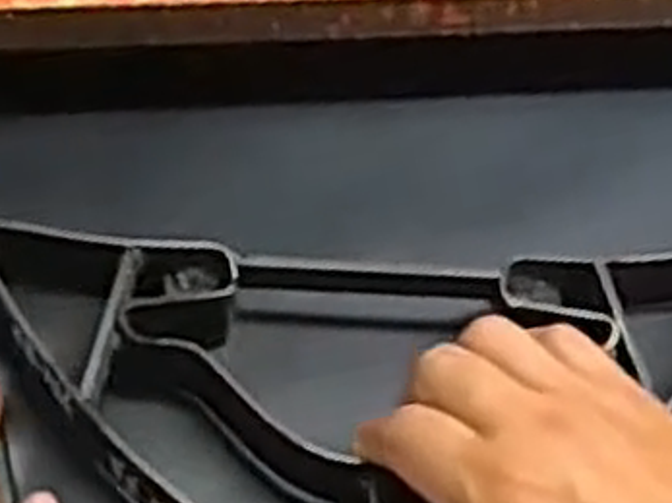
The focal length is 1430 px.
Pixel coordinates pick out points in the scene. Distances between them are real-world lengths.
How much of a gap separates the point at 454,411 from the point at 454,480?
0.022m

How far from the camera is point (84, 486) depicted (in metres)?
0.476

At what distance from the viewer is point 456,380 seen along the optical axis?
1.400 feet

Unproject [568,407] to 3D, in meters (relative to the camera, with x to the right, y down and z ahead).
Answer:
(0.067, 0.045, 0.415)

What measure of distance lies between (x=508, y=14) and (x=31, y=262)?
199 mm

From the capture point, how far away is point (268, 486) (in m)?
0.481

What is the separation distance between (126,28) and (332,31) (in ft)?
0.249

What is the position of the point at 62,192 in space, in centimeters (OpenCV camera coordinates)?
(-10.4, -2.3, 54.2)

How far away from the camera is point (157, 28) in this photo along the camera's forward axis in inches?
20.55

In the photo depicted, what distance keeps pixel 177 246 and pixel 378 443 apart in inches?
4.18

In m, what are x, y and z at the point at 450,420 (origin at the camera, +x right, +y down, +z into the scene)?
(0.033, 0.049, 0.419)

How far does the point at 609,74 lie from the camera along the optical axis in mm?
699

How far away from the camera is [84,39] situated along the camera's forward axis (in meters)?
0.524

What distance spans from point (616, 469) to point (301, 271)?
0.138m

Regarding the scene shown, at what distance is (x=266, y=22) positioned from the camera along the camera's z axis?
52.4cm

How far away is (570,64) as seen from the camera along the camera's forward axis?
70.1 cm

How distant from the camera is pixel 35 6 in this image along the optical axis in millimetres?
502
